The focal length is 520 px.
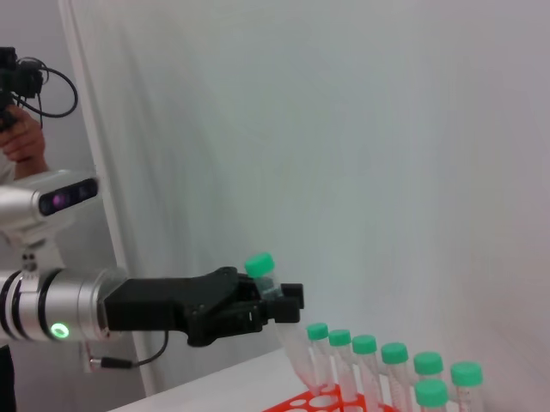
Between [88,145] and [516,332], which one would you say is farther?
[88,145]

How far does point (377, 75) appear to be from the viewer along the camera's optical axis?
637mm

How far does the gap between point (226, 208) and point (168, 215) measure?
1.121 ft

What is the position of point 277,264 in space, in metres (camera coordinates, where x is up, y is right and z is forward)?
(-0.102, -0.007, 0.923)

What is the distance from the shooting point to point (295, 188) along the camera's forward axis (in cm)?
83.2

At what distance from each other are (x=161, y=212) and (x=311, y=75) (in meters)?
0.766

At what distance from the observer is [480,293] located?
558mm

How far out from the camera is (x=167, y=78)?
3.921 feet

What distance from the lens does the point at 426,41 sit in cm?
56.8

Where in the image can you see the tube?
(292, 348)

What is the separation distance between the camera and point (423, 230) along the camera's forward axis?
2.015ft

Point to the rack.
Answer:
[339,401]

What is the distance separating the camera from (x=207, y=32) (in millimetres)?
982

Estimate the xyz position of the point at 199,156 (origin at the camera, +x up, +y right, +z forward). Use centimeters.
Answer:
(11.0, -17.5, 112.2)

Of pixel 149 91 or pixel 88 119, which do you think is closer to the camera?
pixel 149 91

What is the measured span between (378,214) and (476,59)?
0.230 m

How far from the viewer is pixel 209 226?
1149 mm

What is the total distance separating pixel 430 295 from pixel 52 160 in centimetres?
153.6

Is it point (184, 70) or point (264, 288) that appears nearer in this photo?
point (264, 288)
